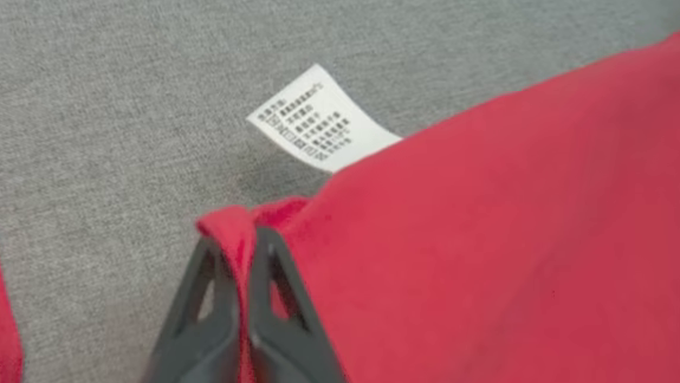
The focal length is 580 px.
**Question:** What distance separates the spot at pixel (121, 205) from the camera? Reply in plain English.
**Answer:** From where the picture was taken, the spot at pixel (121, 205) is about 15.7 centimetres away.

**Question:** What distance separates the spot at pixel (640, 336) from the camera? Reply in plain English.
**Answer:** From where the picture was taken, the spot at pixel (640, 336) is about 16.8 centimetres away.

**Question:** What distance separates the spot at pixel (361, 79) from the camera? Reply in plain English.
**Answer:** From where the picture was taken, the spot at pixel (361, 79) is about 20.3 centimetres away.

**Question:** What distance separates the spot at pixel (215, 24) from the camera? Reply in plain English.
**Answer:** From where the picture was taken, the spot at pixel (215, 24) is about 19.9 centimetres away.

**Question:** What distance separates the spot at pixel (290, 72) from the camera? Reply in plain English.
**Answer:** From where the picture was taken, the spot at pixel (290, 72) is about 19.7 centimetres away.

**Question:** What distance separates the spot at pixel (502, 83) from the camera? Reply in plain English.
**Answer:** From where the picture was taken, the spot at pixel (502, 83) is about 22.1 centimetres away.

